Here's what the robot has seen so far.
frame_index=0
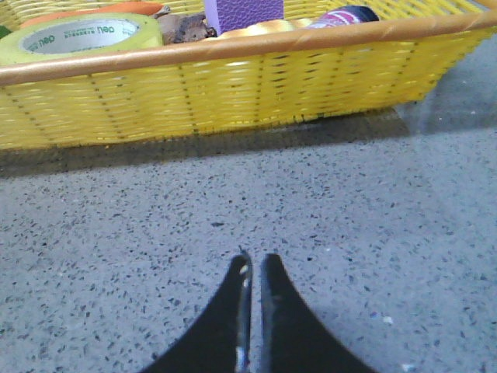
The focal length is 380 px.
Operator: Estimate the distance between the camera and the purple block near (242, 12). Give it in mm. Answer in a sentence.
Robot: Judging by eye, the purple block near (242, 12) is 322 mm from the camera.
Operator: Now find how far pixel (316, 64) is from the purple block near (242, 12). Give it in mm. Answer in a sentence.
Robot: The purple block near (242, 12) and pixel (316, 64) are 153 mm apart.
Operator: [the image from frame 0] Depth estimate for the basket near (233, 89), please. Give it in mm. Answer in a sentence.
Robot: The estimated depth of the basket near (233, 89) from the camera is 209 mm.
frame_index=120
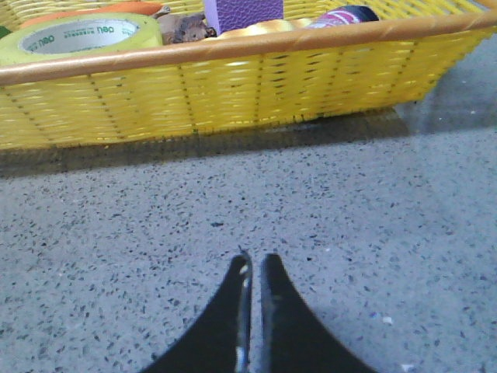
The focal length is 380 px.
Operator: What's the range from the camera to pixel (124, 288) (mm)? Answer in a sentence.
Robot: The depth at pixel (124, 288) is 164 mm.
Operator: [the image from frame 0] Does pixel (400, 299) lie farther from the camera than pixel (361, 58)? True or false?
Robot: false
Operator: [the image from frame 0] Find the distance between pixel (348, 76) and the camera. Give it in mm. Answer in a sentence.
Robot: In camera coordinates, pixel (348, 76) has a depth of 211 mm.
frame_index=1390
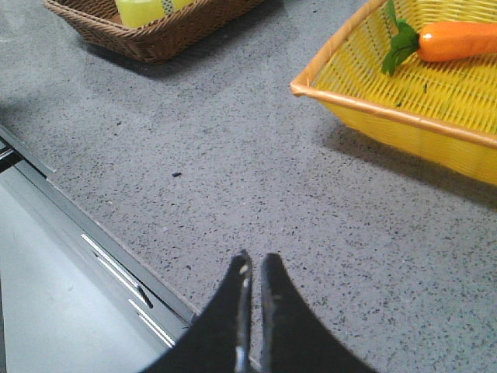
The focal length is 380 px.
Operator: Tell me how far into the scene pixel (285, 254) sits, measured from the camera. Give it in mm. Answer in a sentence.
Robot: The z-distance from the camera to pixel (285, 254) is 288 mm.
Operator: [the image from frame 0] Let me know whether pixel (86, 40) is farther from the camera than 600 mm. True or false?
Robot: false
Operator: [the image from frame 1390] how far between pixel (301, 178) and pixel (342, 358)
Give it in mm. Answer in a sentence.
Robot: Between pixel (301, 178) and pixel (342, 358), the distance is 278 mm.
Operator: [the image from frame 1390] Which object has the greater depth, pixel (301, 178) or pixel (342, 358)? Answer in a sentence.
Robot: Of the pair pixel (301, 178) and pixel (342, 358), the one farther out is pixel (301, 178).
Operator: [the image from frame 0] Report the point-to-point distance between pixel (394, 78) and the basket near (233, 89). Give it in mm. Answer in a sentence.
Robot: The vector from pixel (394, 78) to the basket near (233, 89) has a length of 92 mm.
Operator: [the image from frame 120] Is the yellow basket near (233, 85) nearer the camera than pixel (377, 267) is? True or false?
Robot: false
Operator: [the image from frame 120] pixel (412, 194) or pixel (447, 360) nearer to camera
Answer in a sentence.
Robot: Between pixel (412, 194) and pixel (447, 360), the one that comes first in depth is pixel (447, 360).
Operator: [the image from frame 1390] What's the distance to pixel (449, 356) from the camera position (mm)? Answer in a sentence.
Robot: The camera is separated from pixel (449, 356) by 227 mm.
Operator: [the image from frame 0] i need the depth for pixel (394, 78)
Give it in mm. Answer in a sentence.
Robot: Judging by eye, pixel (394, 78) is 219 mm from the camera.
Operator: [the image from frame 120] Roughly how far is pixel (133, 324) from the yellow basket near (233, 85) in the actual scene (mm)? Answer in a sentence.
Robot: The estimated distance from the yellow basket near (233, 85) to pixel (133, 324) is 127 mm.
